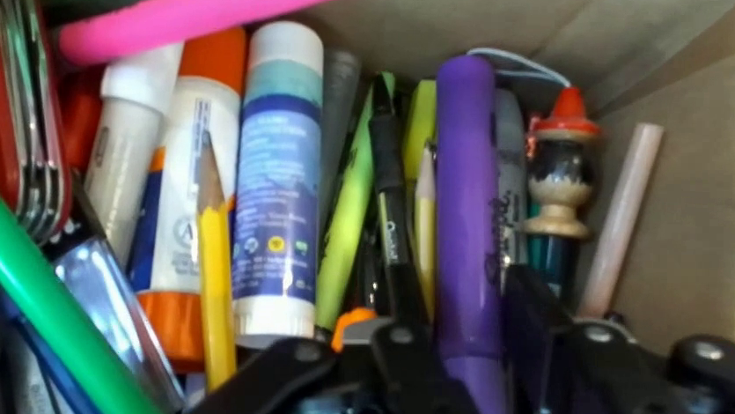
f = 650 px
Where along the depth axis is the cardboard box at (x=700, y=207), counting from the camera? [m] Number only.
0.158
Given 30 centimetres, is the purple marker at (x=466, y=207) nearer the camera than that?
Yes.
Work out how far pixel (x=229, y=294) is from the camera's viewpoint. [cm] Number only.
15.0
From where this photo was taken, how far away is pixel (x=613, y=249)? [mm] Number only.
173
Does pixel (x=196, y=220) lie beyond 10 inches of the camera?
No.
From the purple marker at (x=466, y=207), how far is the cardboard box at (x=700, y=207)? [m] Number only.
0.057
